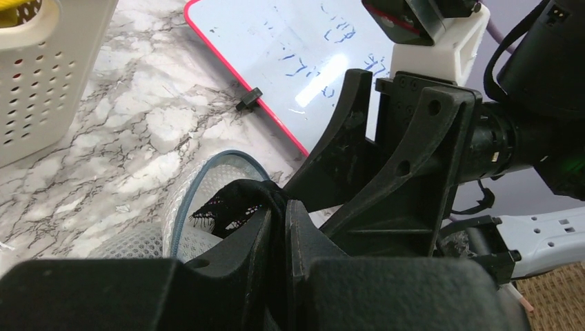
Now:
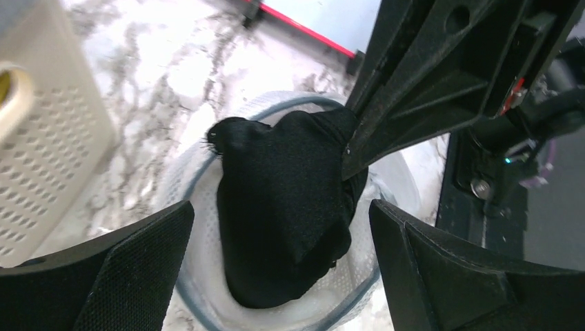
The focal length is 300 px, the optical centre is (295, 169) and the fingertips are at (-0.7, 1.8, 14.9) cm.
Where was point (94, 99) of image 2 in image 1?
[77, 89]
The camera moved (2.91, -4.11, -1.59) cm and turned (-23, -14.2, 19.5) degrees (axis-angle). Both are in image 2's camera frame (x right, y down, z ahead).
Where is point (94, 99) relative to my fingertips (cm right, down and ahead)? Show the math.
In image 1: (77, 89)
Lens distortion: small
With the camera's turn undone = (77, 89) rotated by (23, 14.2, -19.5) degrees = (120, 36)
Shift in y = 36 - 99 = -63 px
Pixels from centre = 36 - 169 = -133 px
Depth = (focal length * move down - pixels from centre * move ahead) / shift = (300 * (-4.11) - (-133) * (-1.59)) / (-63) = (-1233 - 211.47) / (-63) = -1444.47 / (-63) = 22.9 cm
Right of the camera ~ -15.6 cm
Down from the camera ~ -5.4 cm
From the fingertips = (right, down, depth) - fingertips = (-15.6, -5.4, 22.9) - (-0.7, 1.8, 14.9) = (-14.9, -7.2, 8.0) cm
Between the fingers? no
